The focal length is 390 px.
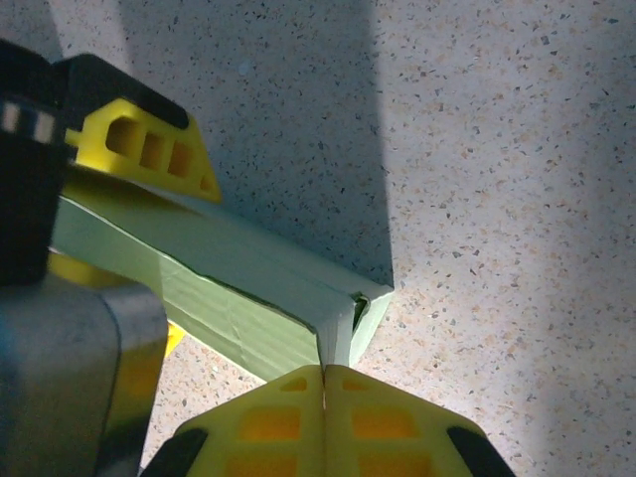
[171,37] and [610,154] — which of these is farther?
[171,37]

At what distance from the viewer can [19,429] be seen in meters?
0.037

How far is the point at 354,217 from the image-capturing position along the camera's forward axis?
222 millimetres

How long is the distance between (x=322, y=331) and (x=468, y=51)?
175 mm

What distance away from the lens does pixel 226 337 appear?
129mm

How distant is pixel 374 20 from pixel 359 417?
21.5 cm

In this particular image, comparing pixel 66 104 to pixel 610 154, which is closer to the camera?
pixel 66 104

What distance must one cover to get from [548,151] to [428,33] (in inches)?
3.46

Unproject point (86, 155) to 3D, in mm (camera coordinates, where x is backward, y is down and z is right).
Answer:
(-97, -22, -59)

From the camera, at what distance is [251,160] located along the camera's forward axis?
9.51 inches

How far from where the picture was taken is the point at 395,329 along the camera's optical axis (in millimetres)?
216

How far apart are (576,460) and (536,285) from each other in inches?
3.46

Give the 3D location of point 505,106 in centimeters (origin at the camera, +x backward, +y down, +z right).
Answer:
(-19.6, -6.9, 9.4)

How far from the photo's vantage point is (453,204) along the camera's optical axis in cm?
20.5

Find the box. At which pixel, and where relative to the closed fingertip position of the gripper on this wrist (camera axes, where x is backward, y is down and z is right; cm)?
(229, 287), offset (-1.4, -2.2, -2.6)

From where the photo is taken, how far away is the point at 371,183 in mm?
219

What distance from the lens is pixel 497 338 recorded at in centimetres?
20.0

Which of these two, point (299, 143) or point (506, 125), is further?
point (299, 143)
